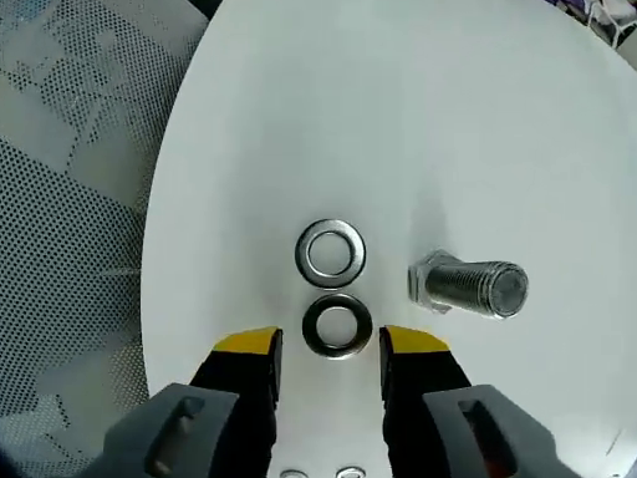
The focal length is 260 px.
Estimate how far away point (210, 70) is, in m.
0.169
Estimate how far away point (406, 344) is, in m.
0.087
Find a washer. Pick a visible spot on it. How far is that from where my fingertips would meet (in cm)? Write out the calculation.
Where the fingertips would meet: at (341, 320), depth: about 12.8 cm
Washer: at (325, 227), depth: about 14.0 cm
Ahead = object depth - fingertip depth = 14.0 - 12.8 = 1.2 cm
Right of the fingertips: about -0.8 cm
Down from the fingertips: about -4.8 cm
Straight-line distance = sqrt(ahead^2 + right^2 + down^2) = sqrt(1.2^2 + (-0.8)^2 + (-4.8)^2) = 5.0 cm
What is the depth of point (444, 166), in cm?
14.4
